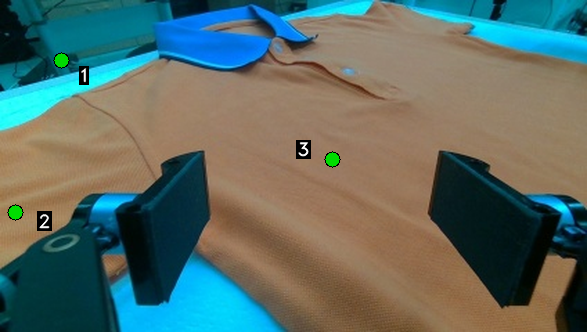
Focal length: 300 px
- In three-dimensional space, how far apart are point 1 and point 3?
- 181.0cm
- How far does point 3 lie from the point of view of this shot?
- 19.9cm
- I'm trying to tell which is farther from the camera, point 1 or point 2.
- point 1
